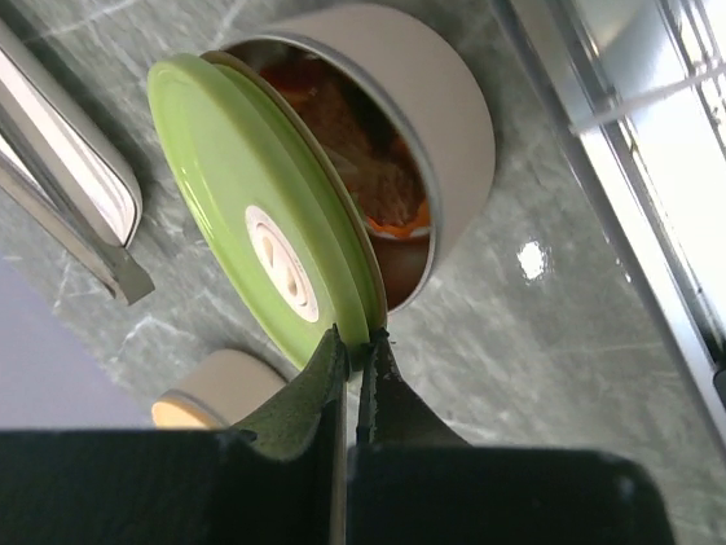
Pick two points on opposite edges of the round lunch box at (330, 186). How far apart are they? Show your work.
Actual size ≈ 12.0 cm
Edges: (203, 231), (492, 129)
Size in the image = sqrt((492 - 203)^2 + (231 - 129)^2) = 306 px
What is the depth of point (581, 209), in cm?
20.5
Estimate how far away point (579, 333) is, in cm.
23.9
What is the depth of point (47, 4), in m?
0.311
